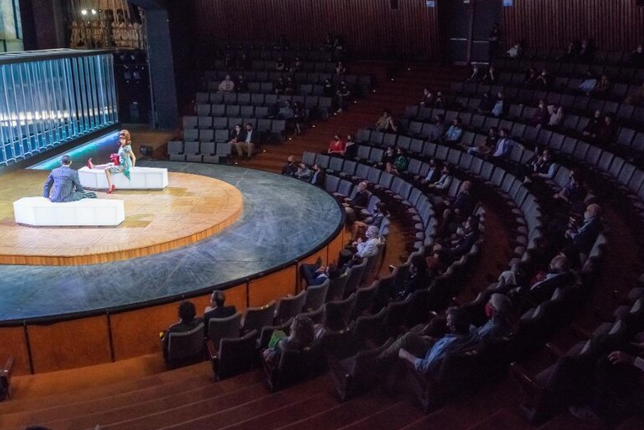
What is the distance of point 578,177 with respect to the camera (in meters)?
7.23

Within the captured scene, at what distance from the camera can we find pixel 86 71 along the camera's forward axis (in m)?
13.6

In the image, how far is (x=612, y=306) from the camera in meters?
4.94

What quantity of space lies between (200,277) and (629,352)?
4.10 metres

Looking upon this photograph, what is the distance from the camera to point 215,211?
8.57 metres

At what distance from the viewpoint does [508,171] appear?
890cm

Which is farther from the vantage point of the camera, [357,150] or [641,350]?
[357,150]

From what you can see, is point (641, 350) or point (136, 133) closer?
point (641, 350)

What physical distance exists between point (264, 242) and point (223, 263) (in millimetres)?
745

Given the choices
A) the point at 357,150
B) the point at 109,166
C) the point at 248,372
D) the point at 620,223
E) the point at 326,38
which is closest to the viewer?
the point at 248,372

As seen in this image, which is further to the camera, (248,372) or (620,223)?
(620,223)

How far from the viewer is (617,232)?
661 cm

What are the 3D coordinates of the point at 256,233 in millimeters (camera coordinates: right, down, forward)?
(-750, 208, 8058)

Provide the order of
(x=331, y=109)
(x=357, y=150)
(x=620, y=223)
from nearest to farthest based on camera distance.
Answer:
(x=620, y=223)
(x=357, y=150)
(x=331, y=109)

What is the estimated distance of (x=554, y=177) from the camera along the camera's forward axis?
8.27m

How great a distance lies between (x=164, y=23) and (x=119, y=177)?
6489mm

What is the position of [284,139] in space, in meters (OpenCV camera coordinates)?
(-0.71, -1.43, 13.21)

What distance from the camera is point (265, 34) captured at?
16981mm

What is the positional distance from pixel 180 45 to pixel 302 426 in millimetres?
13168

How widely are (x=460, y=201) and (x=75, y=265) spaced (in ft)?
13.5

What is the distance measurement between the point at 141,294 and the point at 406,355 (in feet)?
10.5

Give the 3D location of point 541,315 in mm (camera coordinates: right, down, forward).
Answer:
(1293, 590, 4119)

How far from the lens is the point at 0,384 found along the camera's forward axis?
16.3 feet
